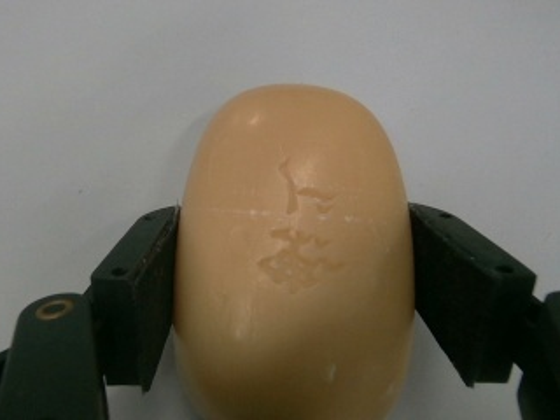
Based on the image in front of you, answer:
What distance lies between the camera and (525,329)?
0.069 m

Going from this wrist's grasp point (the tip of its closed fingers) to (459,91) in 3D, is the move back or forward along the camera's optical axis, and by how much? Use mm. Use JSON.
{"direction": "forward", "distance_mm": 21}

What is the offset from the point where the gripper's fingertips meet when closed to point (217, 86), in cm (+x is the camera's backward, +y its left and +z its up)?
(-1.4, 2.3, 5.0)

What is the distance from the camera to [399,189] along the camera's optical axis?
8.9cm

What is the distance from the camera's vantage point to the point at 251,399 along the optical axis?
69mm

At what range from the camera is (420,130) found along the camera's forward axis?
0.128 meters

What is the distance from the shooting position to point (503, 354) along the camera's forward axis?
0.071 m

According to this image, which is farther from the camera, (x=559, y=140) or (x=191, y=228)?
(x=559, y=140)

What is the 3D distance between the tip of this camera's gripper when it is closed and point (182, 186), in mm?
35

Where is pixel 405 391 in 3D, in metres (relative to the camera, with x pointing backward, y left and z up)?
(-0.101, -0.032, -0.047)

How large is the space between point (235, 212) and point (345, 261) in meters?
0.024

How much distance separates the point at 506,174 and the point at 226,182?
0.309 ft

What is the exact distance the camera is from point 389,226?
3.22 inches

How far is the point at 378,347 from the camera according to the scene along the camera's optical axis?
0.244 feet

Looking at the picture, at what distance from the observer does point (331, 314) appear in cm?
7.2

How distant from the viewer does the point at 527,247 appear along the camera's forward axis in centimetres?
11.7

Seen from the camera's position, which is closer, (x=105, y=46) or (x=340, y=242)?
(x=340, y=242)

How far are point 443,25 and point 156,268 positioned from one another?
137mm

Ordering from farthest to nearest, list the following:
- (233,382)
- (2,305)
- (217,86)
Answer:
1. (217,86)
2. (2,305)
3. (233,382)

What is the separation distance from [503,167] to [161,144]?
109 millimetres

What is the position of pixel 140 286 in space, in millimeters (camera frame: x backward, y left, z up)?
(-65, 25, -13)

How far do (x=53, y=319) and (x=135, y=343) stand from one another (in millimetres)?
14

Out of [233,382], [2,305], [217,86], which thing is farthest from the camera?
[217,86]

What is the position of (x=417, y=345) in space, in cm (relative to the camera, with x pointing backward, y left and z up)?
(-10.3, -3.6, -3.6)

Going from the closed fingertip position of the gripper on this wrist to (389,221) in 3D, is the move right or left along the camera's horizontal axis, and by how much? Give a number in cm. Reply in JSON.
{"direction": "right", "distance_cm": 2.1}

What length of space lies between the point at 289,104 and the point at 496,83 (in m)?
0.090

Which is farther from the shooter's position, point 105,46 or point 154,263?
point 105,46
